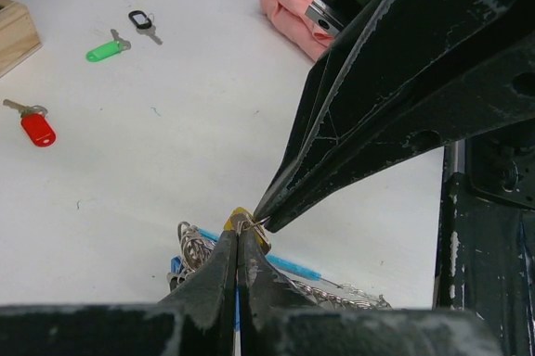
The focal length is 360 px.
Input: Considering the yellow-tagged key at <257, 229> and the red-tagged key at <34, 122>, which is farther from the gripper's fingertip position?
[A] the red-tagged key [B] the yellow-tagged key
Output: A
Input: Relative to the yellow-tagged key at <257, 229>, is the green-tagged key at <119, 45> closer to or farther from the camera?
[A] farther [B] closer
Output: A
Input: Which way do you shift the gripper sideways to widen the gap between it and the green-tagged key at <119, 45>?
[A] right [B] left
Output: A
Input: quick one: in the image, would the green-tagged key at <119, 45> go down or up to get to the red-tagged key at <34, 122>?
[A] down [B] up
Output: A
